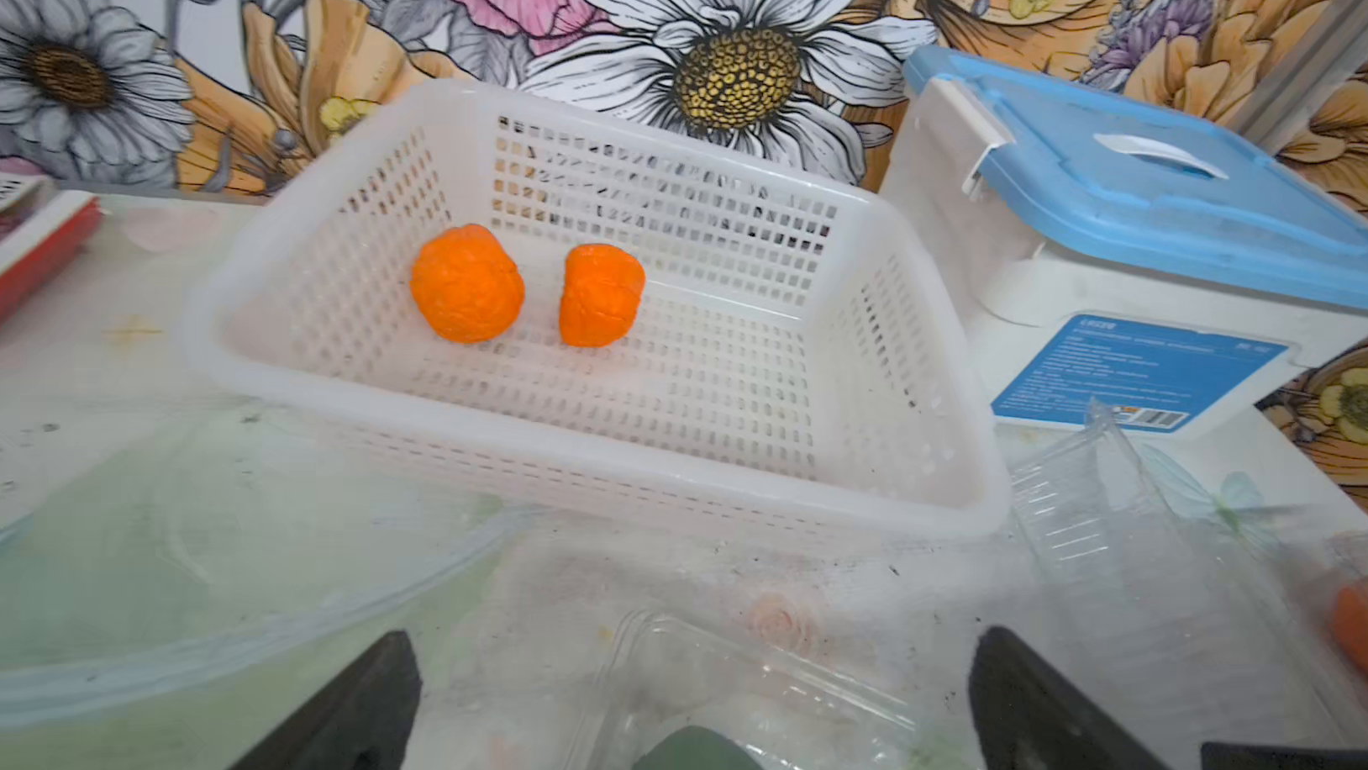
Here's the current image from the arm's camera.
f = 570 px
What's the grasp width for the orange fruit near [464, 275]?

I'd say 2.3 in.

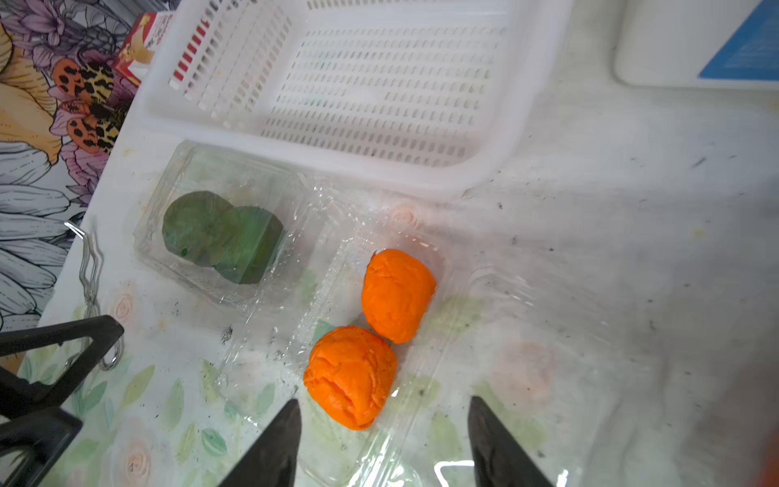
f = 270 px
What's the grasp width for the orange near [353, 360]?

I'd say 2.4 in.

